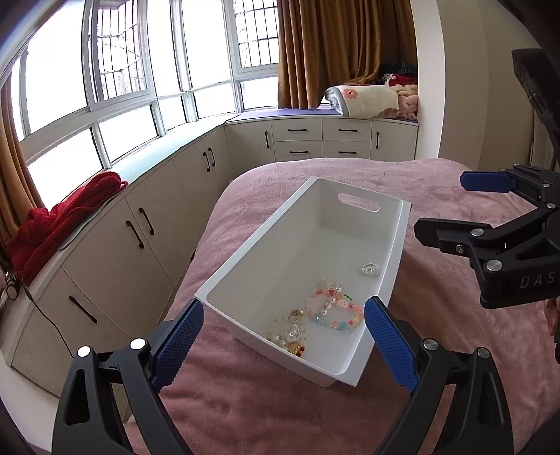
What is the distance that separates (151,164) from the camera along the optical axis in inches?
30.52

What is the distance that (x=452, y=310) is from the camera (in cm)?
25.0

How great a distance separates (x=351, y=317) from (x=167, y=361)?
0.262 m

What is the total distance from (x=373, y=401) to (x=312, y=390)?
78 mm

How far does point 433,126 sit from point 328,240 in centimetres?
127.2

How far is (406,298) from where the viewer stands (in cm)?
28.6

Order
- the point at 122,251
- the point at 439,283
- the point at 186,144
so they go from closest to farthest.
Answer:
the point at 439,283 < the point at 122,251 < the point at 186,144

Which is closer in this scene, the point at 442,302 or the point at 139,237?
the point at 442,302

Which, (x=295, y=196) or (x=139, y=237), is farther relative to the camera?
(x=139, y=237)

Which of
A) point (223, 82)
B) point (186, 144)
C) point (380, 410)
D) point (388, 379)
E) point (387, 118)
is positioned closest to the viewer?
point (380, 410)

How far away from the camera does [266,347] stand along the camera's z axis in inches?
7.66

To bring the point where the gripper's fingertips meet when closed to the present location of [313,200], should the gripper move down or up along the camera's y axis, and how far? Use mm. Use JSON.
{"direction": "up", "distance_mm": 109}

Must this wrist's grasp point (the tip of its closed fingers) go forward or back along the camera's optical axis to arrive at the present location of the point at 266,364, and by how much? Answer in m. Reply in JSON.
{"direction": "forward", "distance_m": 0.108}

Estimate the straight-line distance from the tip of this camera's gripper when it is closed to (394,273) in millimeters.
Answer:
148

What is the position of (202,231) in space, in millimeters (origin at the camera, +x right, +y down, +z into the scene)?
(-471, -61, 1217)

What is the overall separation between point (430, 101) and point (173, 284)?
1.841 metres

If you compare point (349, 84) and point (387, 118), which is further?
point (349, 84)

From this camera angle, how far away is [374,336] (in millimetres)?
99

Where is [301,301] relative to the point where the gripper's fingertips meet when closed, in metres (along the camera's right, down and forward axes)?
(0.028, 0.055, 0.179)

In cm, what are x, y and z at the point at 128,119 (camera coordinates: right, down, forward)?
(-116.1, -91.7, 111.3)

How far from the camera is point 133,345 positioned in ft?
0.211

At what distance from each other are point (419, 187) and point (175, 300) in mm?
629

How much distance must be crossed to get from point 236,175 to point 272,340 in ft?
5.157

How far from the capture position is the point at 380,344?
9.1 centimetres

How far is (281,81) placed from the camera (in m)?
1.499

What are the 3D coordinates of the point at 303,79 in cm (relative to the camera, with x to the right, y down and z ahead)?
(18.0, -133.6, 140.1)

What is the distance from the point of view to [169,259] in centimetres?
89.8
